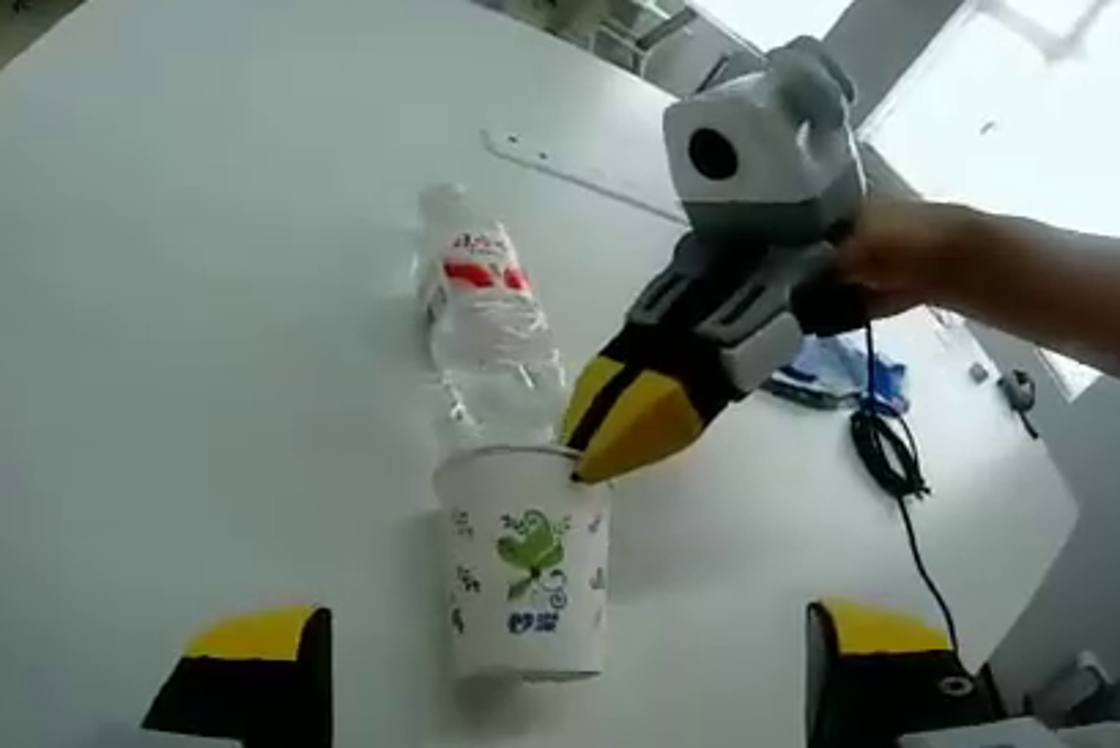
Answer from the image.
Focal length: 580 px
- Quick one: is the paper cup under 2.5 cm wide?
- no
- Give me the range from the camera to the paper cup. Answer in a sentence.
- The range from the camera to the paper cup is 19.1 cm.
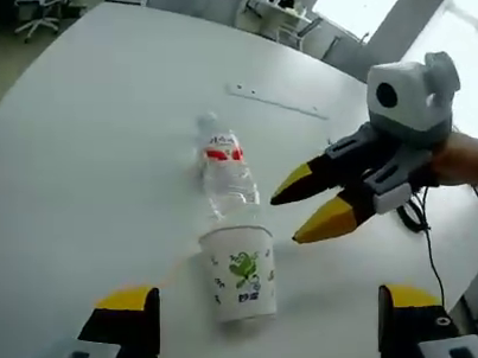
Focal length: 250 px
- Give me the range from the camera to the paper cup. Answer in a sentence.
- The range from the camera to the paper cup is 20.5 cm.
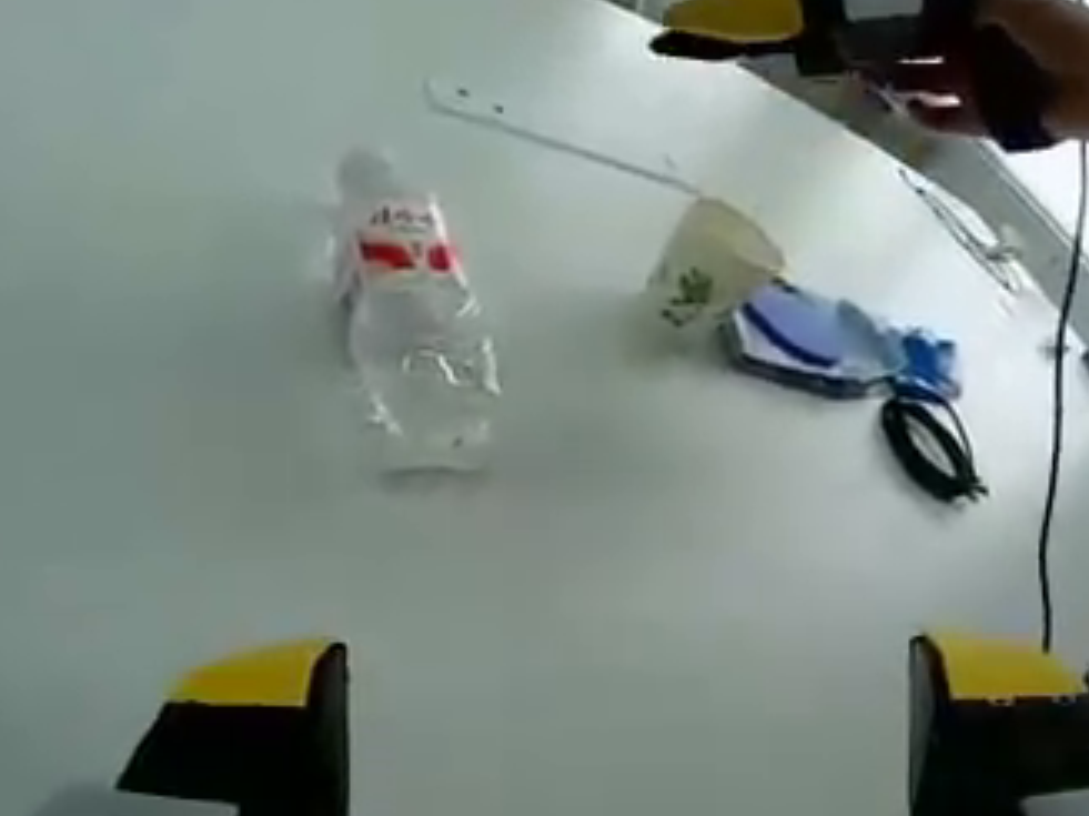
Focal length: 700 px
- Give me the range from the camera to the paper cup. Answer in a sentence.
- The range from the camera to the paper cup is 42.2 cm.
